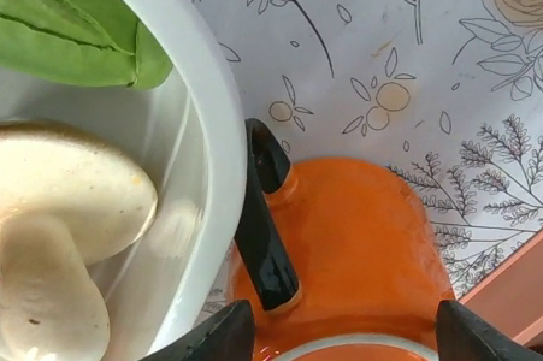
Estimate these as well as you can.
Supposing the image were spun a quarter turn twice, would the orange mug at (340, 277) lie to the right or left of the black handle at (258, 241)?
left

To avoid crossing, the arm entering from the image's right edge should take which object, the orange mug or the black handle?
the orange mug

